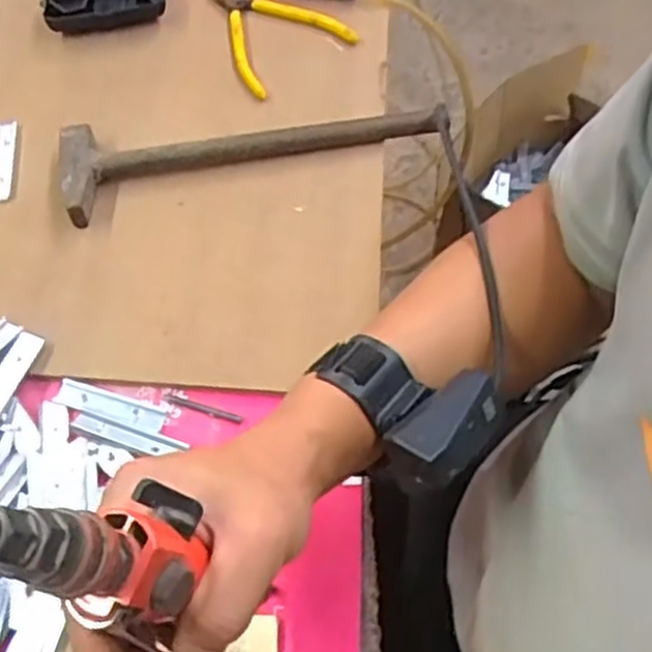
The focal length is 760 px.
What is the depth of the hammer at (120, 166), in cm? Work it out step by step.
Opposite edges: (67, 215), (447, 112)
Physical size across the view ≈ 31.7 cm
Apparent size = √((447 − 67)² + (215 − 112)²) = 394 px
Distance from the camera = focal length × physical size ÷ apparent size = 760 × 31.7 ÷ 394 = 61.1 cm
